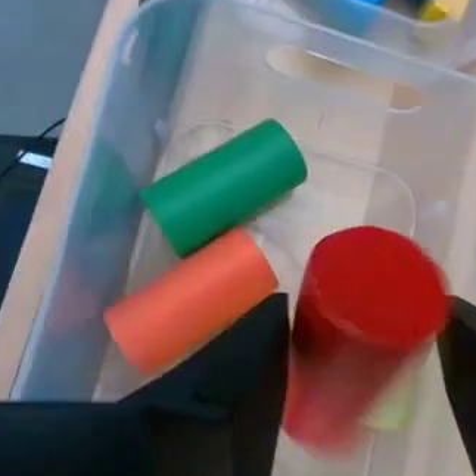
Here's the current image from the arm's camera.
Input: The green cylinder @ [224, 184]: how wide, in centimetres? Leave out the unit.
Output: 3.0
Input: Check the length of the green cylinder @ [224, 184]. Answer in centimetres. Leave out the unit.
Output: 6.0
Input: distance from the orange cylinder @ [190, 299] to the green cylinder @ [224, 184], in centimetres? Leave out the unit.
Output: 4.4
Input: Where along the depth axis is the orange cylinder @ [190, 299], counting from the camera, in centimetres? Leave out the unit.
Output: 17.4
